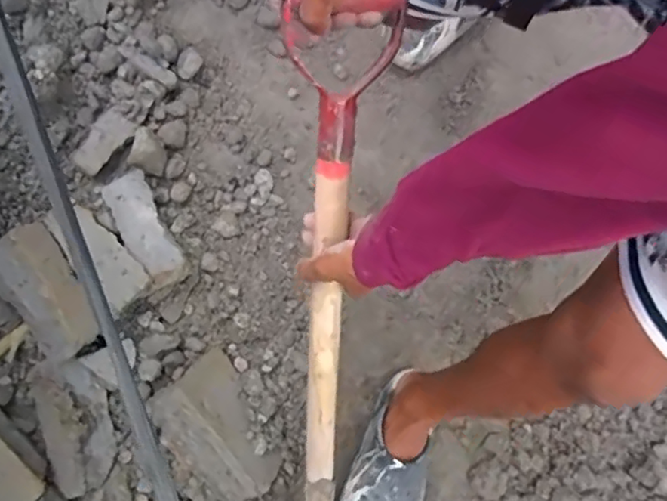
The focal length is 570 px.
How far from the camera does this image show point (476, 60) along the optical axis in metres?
1.059

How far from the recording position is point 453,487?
0.963m

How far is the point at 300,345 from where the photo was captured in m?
0.943

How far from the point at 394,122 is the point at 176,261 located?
470 millimetres

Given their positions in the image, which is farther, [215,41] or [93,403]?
[215,41]

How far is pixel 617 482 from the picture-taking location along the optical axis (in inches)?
37.19

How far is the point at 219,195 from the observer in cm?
98.4

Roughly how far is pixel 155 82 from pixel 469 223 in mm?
773

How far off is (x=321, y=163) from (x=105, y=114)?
560 millimetres

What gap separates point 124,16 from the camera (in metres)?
0.992

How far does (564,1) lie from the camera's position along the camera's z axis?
1.772ft

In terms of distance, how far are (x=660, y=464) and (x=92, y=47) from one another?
113.4 cm

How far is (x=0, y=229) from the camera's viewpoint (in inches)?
33.68

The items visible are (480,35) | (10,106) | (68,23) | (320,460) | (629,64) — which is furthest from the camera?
(480,35)

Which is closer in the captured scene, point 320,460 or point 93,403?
point 320,460

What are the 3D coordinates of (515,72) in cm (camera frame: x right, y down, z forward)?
(32.7, -32.9, 106.3)

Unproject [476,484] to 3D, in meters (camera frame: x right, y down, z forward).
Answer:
(0.217, 0.364, 0.955)

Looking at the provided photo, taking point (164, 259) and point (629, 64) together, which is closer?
point (629, 64)

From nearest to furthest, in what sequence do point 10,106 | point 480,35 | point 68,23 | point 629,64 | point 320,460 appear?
point 629,64, point 320,460, point 10,106, point 68,23, point 480,35

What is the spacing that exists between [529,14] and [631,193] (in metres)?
0.348

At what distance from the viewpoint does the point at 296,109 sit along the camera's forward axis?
104.0 centimetres

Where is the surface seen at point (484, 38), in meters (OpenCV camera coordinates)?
(0.271, -0.392, 1.058)

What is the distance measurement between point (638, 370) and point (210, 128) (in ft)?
2.576
